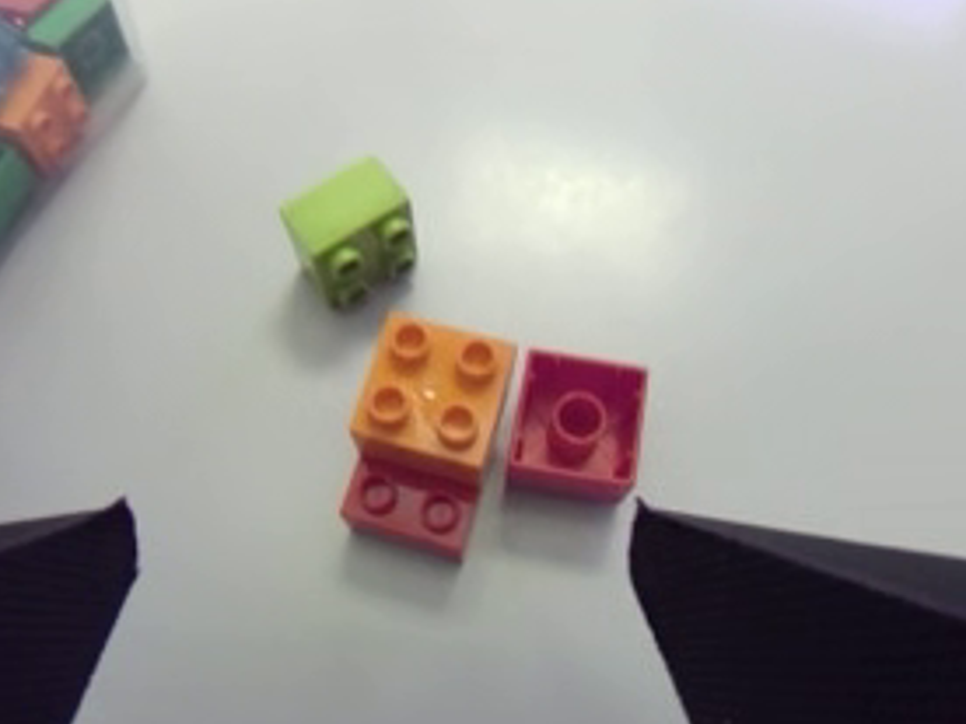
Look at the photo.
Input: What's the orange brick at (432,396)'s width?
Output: Probably around 0.031m.
